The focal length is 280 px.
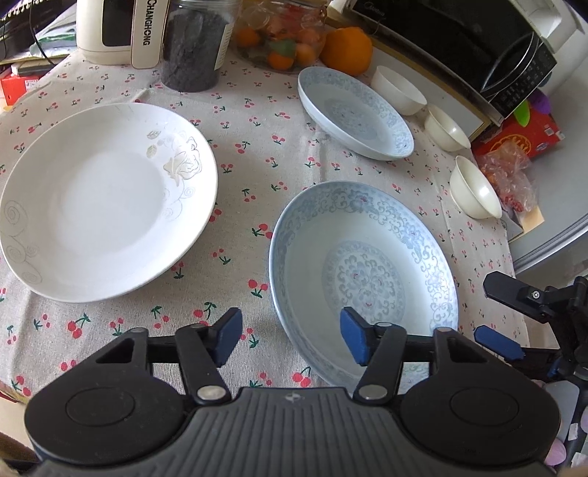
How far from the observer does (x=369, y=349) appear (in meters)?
0.096

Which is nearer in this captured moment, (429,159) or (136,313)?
(136,313)

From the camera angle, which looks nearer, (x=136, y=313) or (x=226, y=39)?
(x=136, y=313)

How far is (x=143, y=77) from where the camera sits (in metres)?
0.241

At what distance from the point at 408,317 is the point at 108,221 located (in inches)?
9.80

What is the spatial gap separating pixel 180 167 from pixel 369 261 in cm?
17.2

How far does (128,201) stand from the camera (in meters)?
0.175

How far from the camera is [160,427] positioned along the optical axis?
44mm

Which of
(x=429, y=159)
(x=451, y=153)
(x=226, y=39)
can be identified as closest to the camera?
(x=226, y=39)

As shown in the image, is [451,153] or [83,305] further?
[451,153]

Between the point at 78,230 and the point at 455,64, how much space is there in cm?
64.7

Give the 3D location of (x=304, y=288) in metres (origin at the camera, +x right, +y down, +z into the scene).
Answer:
(0.009, 0.028, 0.192)

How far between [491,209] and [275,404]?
45.6 cm

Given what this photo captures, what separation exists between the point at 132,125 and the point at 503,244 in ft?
1.797

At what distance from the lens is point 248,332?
16.8 cm

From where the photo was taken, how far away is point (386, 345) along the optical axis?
8.3 centimetres

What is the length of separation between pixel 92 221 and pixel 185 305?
0.306 ft

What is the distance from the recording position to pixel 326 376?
5.75 inches

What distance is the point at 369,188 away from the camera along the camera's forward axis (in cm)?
23.4

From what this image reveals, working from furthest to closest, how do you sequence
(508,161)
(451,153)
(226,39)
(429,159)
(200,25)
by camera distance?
1. (508,161)
2. (451,153)
3. (429,159)
4. (226,39)
5. (200,25)

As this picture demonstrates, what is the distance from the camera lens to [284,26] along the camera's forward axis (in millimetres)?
282

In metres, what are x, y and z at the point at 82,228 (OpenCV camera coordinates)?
(-0.148, -0.015, 0.153)

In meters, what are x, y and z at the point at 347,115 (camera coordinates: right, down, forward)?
(0.074, -0.179, 0.331)
